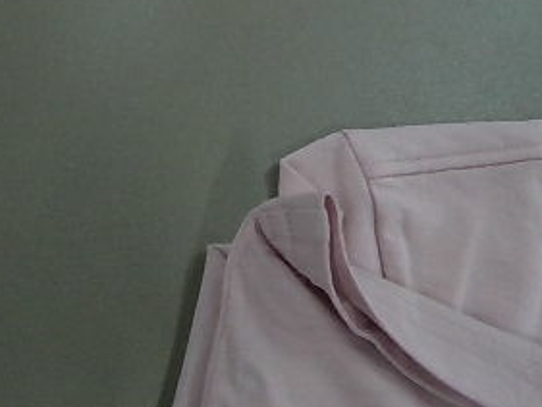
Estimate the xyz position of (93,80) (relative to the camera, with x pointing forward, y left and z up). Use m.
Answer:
(0.249, 0.049, 0.034)

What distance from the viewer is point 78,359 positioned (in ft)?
0.74

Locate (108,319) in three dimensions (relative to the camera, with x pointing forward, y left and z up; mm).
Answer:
(230, 40, -29)

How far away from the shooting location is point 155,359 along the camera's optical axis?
0.23 metres

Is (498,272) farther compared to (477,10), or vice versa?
(477,10)

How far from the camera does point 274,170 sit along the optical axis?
0.26 m

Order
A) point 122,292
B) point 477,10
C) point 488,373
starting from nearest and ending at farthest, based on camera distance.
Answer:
point 122,292, point 488,373, point 477,10

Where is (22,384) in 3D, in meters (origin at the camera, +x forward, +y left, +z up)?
(0.219, 0.058, -0.042)

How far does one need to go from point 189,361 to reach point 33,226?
0.171ft

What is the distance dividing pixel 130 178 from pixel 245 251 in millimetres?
37

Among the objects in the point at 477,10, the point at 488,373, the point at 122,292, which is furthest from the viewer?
the point at 477,10

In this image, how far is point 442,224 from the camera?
267 mm

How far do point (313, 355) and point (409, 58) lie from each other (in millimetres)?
102

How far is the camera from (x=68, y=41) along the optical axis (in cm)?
25.0

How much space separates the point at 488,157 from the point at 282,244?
0.262ft

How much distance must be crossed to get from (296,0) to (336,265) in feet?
0.29

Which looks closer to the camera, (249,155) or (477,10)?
(249,155)

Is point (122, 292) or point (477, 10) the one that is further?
point (477, 10)

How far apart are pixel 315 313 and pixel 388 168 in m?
0.05

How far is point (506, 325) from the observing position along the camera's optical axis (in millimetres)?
263

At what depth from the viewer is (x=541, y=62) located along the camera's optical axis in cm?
30.2

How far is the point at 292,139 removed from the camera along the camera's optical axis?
26.3cm

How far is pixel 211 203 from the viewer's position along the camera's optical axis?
9.78 inches
